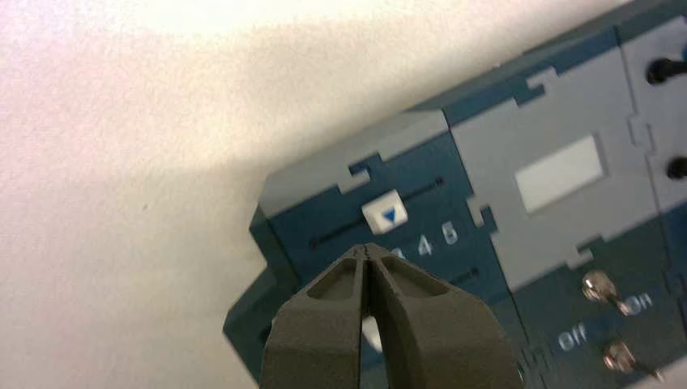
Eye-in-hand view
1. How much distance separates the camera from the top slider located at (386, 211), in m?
0.175 m
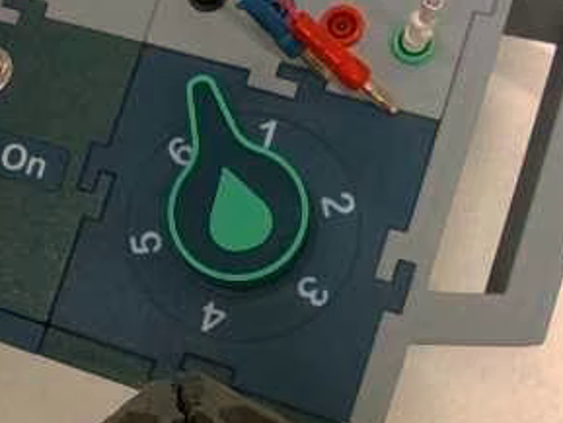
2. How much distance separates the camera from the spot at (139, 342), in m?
0.259 m
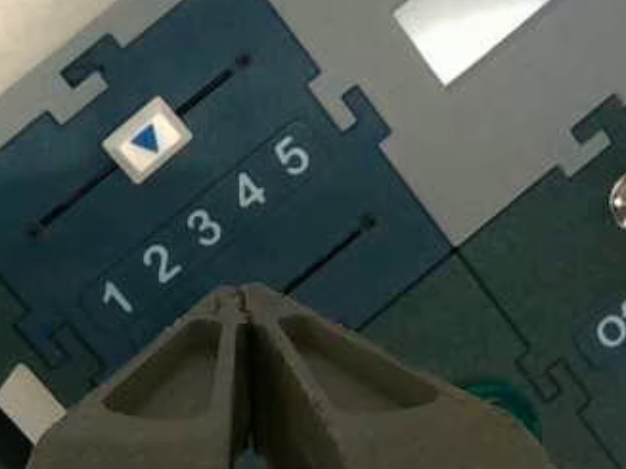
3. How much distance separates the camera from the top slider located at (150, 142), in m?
0.211 m
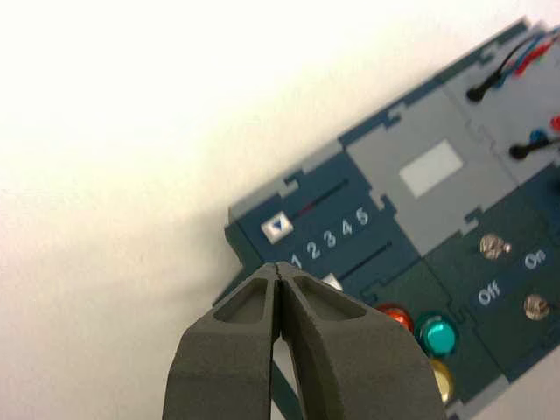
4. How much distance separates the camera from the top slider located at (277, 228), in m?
0.273 m
